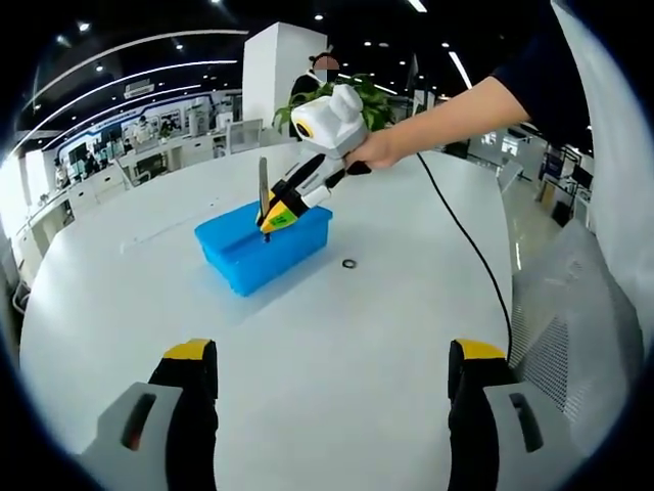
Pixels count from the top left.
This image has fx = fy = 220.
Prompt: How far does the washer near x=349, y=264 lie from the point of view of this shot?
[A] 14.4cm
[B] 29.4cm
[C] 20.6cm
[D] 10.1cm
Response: [B] 29.4cm

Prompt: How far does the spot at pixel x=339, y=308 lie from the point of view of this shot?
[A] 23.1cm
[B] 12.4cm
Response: [A] 23.1cm

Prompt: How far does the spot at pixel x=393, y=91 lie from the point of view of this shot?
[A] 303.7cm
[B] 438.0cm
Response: [B] 438.0cm

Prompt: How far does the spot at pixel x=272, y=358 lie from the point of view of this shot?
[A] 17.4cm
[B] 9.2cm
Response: [A] 17.4cm

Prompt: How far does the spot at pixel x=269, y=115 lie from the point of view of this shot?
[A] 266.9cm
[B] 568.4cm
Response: [A] 266.9cm

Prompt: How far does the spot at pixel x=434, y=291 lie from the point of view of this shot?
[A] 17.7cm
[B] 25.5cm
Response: [B] 25.5cm

